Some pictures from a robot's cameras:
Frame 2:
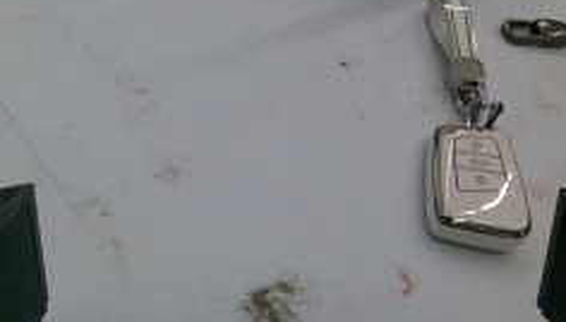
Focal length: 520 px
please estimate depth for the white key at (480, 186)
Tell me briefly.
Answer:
Roughly 230mm.
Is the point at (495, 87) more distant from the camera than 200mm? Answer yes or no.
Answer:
yes
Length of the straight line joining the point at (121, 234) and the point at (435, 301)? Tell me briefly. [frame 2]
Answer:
It's about 125mm.
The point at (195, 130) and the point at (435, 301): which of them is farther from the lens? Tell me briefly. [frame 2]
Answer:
The point at (195, 130), by depth.
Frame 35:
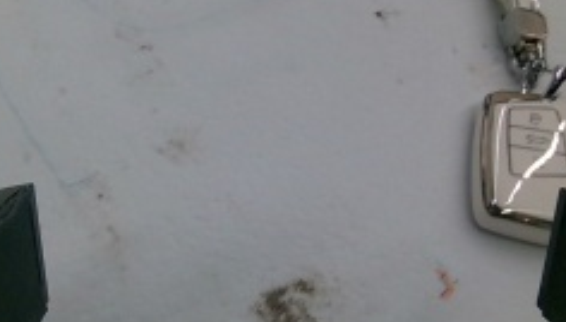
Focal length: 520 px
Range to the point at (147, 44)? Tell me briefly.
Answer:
Around 226mm.
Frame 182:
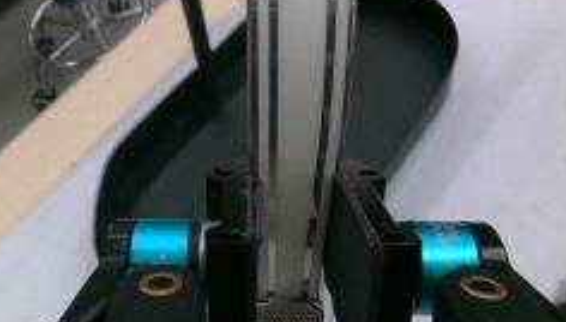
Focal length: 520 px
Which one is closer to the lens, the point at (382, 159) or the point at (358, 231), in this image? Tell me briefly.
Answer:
The point at (358, 231) sits closer.
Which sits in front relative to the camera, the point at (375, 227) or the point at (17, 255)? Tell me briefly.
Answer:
It looks like the point at (375, 227) is nearer.
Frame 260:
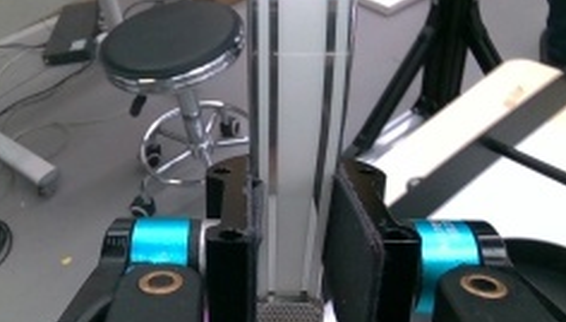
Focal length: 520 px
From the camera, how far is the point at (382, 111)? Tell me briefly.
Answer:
Approximately 1389mm.
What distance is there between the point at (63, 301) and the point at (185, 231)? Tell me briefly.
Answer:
Best guess: 1206mm.
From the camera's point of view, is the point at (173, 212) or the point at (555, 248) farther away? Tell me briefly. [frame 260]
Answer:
The point at (173, 212) is the more distant one.
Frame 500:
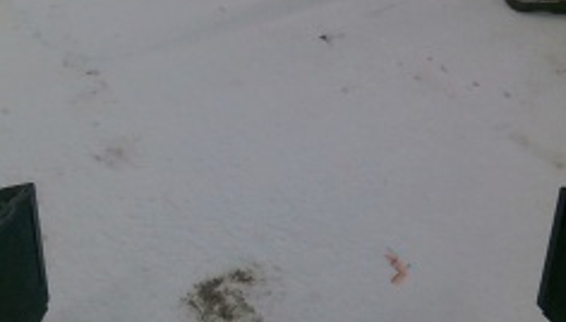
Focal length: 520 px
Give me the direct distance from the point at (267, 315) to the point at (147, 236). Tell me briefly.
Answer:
Straight line: 47mm.
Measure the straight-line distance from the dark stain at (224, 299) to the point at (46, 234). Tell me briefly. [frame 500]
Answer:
My estimate is 62mm.
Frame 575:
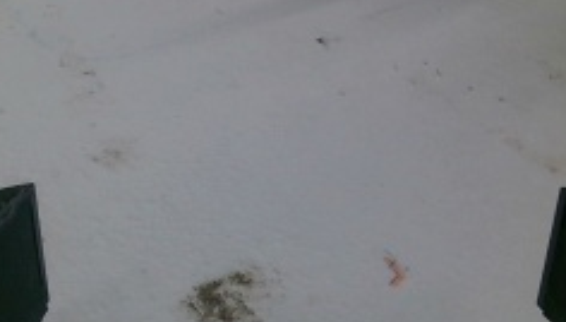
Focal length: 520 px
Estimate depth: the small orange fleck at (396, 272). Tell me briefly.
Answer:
Looks like 169mm.
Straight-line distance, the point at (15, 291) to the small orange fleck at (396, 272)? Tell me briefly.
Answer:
roughly 121mm
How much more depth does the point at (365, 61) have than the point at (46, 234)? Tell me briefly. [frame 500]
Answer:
Roughly 93mm farther from the camera.
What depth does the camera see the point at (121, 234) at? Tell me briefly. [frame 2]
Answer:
The point at (121, 234) sits about 200mm away.
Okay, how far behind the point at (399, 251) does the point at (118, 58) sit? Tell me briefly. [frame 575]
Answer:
by 61mm
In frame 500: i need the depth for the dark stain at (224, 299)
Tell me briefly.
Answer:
Roughly 153mm from the viewpoint.
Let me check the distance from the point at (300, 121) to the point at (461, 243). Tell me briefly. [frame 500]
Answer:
That's roughly 78mm.
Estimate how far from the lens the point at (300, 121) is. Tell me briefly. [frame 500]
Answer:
Roughly 217mm from the viewpoint.
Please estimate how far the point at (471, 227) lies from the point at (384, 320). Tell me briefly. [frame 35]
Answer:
About 53mm, straight-line.
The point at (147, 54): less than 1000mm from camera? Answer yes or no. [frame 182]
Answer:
yes
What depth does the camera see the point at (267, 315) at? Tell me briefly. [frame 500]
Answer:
Roughly 151mm.
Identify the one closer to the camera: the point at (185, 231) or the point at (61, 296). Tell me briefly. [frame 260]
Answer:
The point at (185, 231) is closer.
